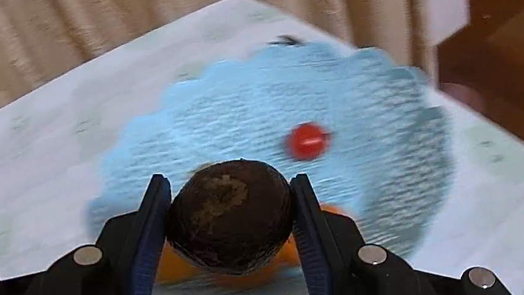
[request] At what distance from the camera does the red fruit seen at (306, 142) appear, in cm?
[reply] 24.3
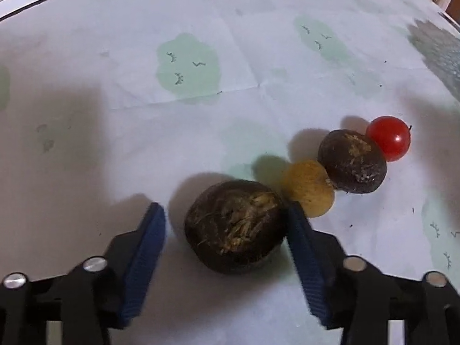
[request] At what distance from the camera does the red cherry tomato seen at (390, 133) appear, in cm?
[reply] 14.7
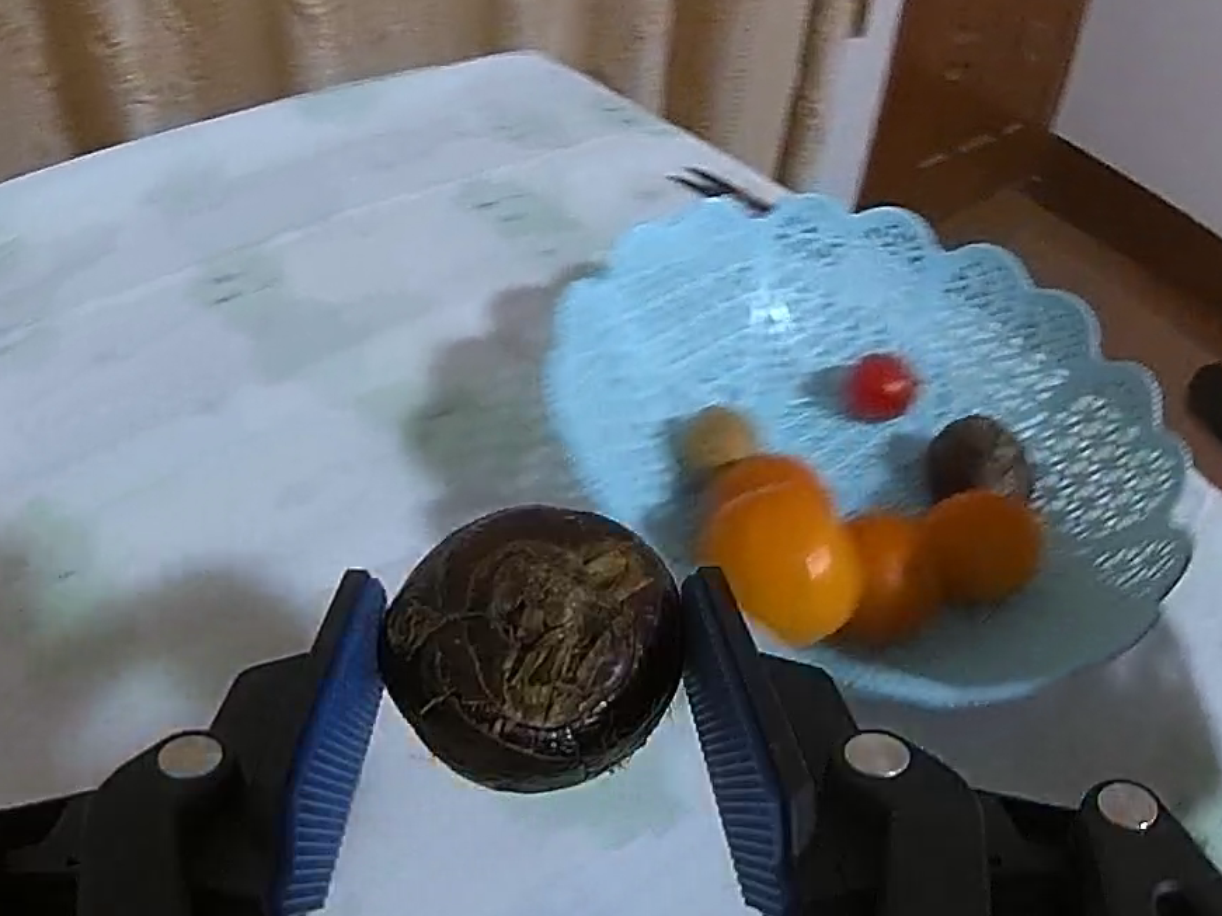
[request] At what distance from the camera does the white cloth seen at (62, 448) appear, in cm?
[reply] 28.3
